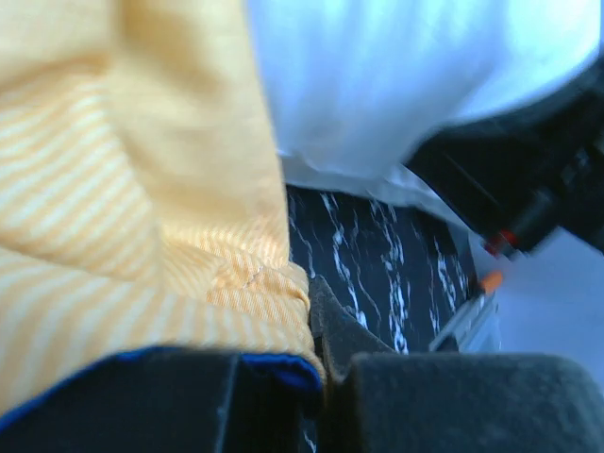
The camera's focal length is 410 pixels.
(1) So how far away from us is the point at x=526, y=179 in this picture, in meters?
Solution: 0.203
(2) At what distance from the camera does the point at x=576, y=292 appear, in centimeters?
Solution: 64.8
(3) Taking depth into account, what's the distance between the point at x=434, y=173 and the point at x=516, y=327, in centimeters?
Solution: 61.9
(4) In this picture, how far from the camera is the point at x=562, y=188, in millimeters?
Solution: 187
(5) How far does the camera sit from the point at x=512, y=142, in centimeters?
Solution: 20.1
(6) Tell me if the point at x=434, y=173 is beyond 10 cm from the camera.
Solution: yes
